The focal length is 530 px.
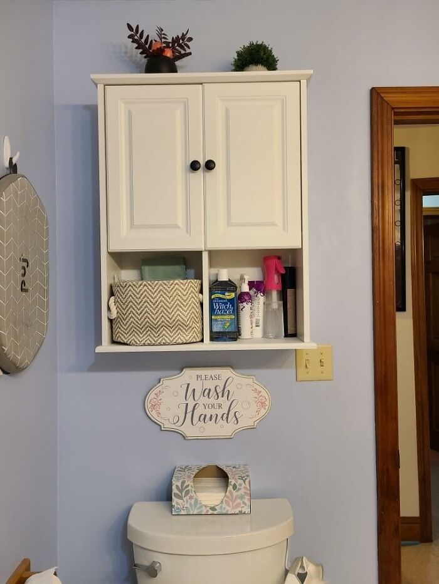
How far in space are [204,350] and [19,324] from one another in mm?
455

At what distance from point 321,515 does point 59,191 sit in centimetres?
121

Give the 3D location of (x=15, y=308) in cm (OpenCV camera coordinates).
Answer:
(-44, 4, 116)

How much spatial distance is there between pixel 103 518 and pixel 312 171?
1178mm

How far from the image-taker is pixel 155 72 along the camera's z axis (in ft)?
4.54

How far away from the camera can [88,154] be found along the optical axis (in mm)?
1553

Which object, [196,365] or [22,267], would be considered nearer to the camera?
[22,267]

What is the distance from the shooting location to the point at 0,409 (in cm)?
115

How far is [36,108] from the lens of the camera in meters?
1.39

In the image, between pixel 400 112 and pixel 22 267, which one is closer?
pixel 22 267

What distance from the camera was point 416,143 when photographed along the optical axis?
8.90ft

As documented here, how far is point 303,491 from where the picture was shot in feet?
5.05

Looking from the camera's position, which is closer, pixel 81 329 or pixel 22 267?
pixel 22 267

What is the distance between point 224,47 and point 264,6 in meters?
0.17

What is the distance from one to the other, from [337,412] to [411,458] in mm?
1363

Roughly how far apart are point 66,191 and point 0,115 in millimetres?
405

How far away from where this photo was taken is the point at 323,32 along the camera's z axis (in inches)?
60.7

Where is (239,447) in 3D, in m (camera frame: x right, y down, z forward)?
(0.06, 0.45, 1.54)

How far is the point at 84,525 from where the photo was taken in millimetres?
1537

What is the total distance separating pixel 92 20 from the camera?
1.55 m

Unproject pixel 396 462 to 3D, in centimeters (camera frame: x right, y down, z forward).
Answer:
(51, 49, 154)
